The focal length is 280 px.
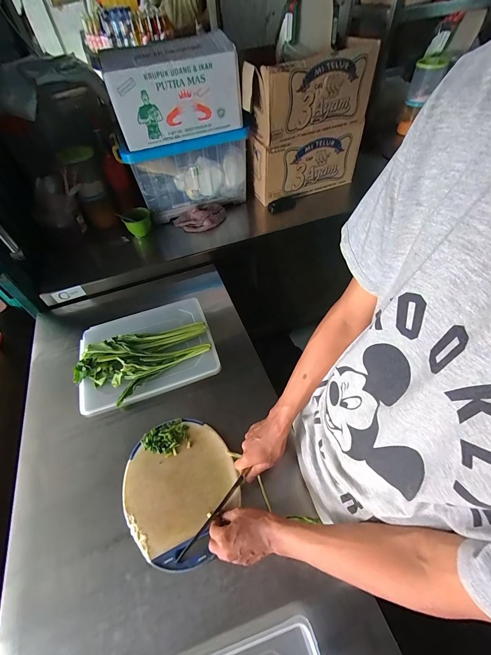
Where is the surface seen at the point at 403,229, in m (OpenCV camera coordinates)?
(0.153, -0.095, 0.275)

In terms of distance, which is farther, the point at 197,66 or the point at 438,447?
the point at 197,66

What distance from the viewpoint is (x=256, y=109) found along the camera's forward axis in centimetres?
91.1

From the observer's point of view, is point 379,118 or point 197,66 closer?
point 197,66

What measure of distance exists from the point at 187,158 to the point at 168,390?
2.540 feet

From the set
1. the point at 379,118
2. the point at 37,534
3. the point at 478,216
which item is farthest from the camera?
the point at 379,118

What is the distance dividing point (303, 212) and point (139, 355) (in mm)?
886

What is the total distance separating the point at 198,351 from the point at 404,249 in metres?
0.571

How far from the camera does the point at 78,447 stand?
641 millimetres

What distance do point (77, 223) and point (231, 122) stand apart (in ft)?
2.131

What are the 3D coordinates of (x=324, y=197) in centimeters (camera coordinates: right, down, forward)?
(33.4, -55.0, 119.8)

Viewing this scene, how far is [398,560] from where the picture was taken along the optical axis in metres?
0.292

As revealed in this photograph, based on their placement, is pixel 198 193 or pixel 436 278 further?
pixel 198 193

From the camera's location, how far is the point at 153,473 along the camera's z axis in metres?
0.590

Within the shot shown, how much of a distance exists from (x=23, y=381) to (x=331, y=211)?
1454 mm

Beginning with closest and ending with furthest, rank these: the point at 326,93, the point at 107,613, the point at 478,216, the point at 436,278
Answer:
the point at 478,216
the point at 436,278
the point at 107,613
the point at 326,93

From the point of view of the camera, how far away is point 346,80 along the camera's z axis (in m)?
0.906

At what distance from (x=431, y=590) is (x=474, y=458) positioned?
0.498 feet

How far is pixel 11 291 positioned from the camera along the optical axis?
0.863 metres

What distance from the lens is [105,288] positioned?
96.6cm

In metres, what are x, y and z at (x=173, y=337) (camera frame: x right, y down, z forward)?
(-0.196, 0.028, 0.774)

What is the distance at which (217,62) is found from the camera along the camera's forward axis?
81.6 cm

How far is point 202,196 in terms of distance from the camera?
42.63 inches
